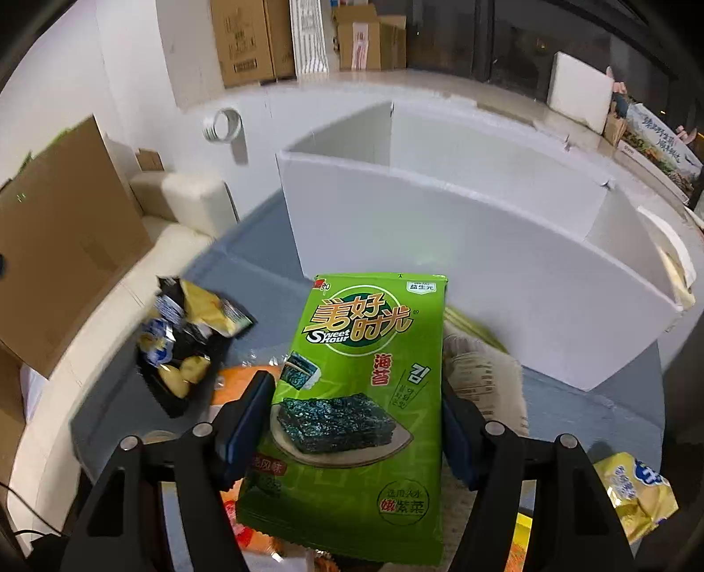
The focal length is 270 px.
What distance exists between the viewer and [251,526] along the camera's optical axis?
0.06 m

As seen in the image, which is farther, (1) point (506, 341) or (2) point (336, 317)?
(1) point (506, 341)

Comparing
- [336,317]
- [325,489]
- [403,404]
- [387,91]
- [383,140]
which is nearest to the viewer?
[325,489]

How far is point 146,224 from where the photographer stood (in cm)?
80.9

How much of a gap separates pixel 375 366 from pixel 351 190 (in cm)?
9.7

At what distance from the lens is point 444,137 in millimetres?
269

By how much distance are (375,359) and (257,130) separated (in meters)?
0.58

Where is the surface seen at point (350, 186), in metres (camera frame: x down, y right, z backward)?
(-0.056, -0.001, -0.147)

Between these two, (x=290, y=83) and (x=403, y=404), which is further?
(x=290, y=83)

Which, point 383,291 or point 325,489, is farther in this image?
point 383,291

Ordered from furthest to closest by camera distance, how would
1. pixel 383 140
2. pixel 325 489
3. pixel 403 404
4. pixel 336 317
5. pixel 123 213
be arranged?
pixel 123 213 > pixel 383 140 > pixel 336 317 > pixel 403 404 > pixel 325 489

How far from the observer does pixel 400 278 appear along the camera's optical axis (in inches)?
5.60

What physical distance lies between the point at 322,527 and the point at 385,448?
0.04m

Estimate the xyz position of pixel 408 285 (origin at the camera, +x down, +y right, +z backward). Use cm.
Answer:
(0.0, 2.9, -13.8)

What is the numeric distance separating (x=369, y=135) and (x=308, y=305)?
0.707ft

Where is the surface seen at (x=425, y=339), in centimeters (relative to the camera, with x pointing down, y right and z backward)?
(2.2, 3.1, -11.2)

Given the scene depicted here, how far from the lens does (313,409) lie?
0.09 meters

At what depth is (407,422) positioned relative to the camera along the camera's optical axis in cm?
8.6

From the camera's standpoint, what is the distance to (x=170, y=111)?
55.4 cm

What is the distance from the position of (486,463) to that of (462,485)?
0.05 metres

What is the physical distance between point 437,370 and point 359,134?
0.23 metres

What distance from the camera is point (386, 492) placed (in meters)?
0.07

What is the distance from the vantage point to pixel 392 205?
143mm
